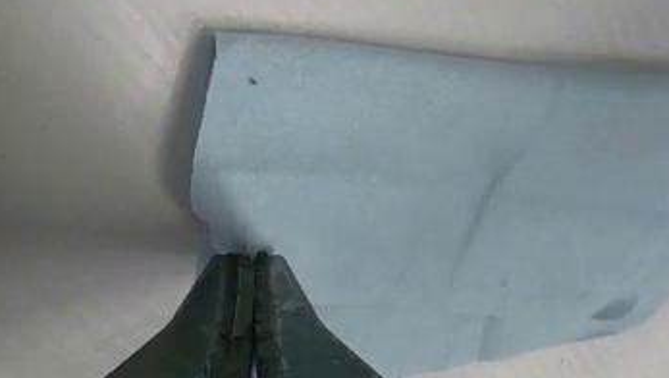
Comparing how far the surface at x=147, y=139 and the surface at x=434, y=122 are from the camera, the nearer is the surface at x=147, y=139.
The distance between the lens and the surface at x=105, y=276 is 14.8 cm.
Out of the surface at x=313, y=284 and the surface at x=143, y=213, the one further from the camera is the surface at x=313, y=284.
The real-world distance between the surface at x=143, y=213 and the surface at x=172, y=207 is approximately 0.5 cm.
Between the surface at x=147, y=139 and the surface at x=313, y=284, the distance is 4.9 cm.
